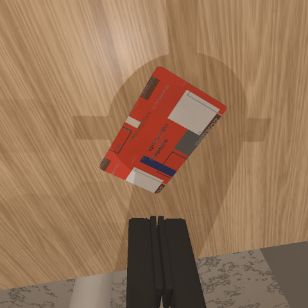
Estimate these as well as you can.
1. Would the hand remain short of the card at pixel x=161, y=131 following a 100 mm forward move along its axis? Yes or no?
No
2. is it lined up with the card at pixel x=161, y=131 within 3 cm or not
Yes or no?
Yes
